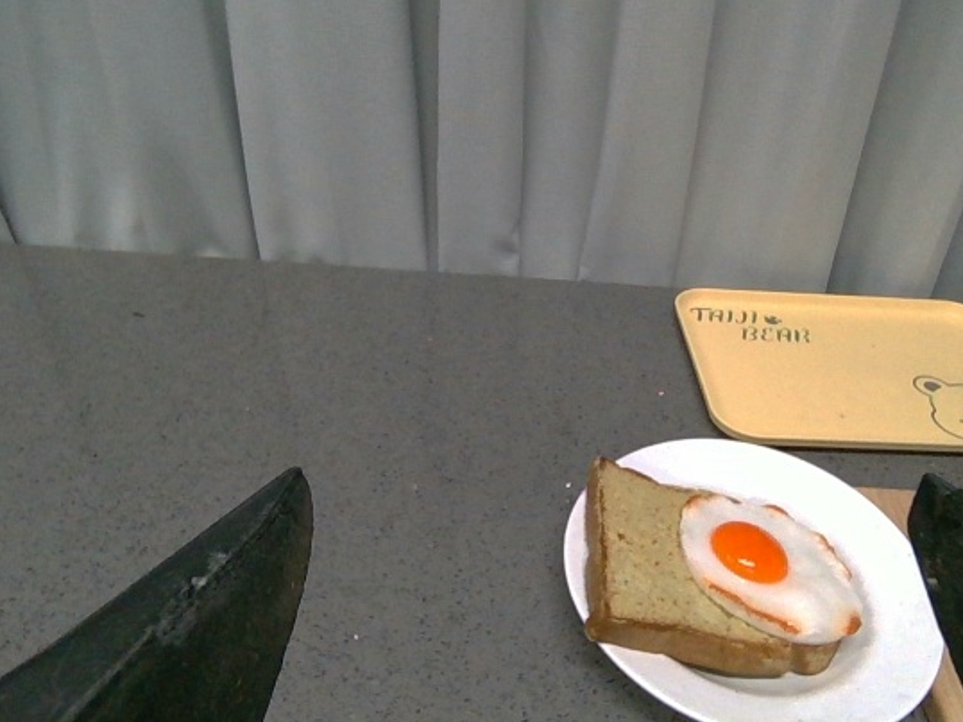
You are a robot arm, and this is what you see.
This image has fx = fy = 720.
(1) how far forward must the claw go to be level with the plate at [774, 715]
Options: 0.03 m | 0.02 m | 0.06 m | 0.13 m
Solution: 0.13 m
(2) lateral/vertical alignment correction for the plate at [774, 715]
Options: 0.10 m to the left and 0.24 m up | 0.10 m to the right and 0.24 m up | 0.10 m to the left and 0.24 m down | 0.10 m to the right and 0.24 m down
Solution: 0.10 m to the right and 0.24 m down
